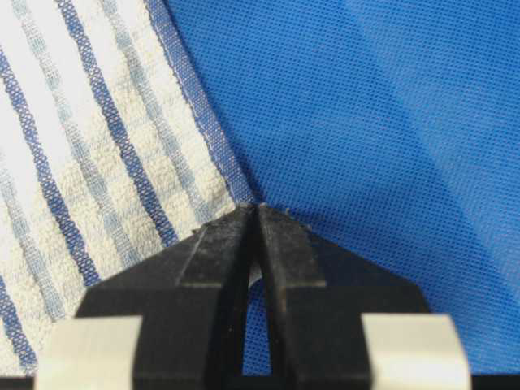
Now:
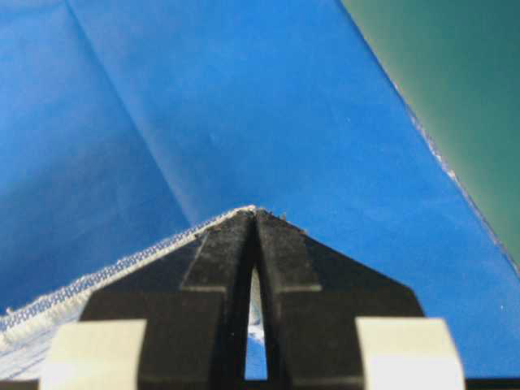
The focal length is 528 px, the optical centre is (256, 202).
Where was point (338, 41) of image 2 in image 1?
out of view
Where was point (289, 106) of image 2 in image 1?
out of view
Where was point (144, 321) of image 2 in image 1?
on the gripper
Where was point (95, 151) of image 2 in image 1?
out of view
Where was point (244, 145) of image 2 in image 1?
out of view
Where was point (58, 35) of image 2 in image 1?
out of view
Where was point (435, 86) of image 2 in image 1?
out of view
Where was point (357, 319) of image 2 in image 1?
on the gripper
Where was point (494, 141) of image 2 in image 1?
out of view
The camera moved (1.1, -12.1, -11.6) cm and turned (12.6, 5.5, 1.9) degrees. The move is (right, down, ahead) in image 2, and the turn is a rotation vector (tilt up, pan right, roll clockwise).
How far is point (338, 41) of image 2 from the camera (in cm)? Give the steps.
Same point in image 1: out of view, so can't triangulate
Estimated depth ≈ 37.0 cm
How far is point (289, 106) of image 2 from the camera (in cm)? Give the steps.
Same point in image 1: out of view, so can't triangulate
Estimated depth ≈ 35.1 cm
